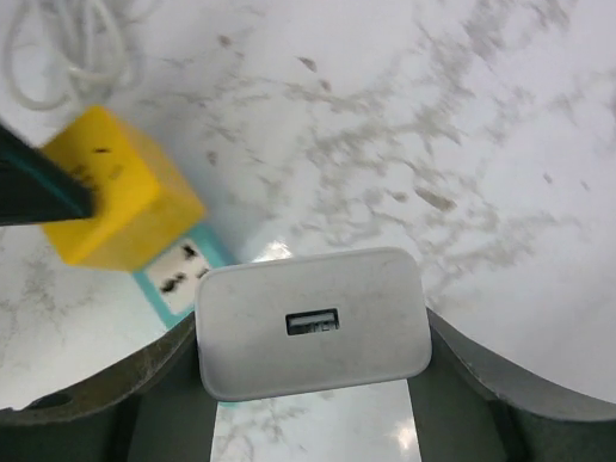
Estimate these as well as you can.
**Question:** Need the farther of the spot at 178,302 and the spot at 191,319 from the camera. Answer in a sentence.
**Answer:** Between the spot at 178,302 and the spot at 191,319, the one lying at greater depth is the spot at 178,302.

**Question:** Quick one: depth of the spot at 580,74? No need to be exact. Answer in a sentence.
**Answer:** In this image, the depth of the spot at 580,74 is roughly 298 millimeters.

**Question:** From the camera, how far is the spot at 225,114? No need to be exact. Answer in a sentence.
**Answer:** The distance between the lens and the spot at 225,114 is 321 millimeters.

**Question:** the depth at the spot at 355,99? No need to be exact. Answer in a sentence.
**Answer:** The spot at 355,99 appears at a camera distance of 312 millimeters.

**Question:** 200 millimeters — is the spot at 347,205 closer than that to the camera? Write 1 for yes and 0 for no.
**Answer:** 0

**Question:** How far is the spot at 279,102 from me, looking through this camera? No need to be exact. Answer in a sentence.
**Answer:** The spot at 279,102 is at a depth of 318 millimeters.

